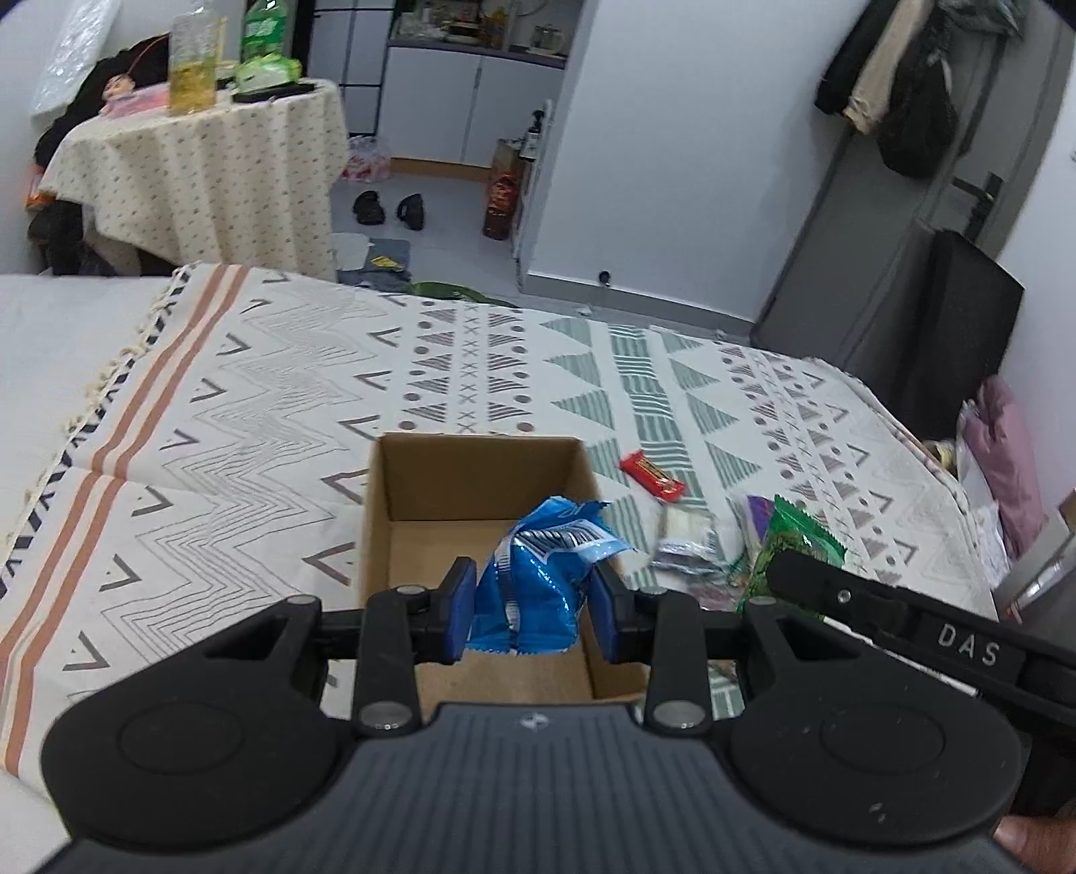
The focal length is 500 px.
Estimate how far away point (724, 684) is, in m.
0.355
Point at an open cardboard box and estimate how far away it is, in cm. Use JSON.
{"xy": [404, 485], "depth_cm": 37.7}
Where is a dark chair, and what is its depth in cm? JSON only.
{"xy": [942, 323], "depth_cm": 64.5}
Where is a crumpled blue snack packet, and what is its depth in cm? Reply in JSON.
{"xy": [539, 579], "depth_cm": 13.3}
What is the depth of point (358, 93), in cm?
235.2
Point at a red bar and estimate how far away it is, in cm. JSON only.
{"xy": [651, 476], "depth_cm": 50.3}
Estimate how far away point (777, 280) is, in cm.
165.4
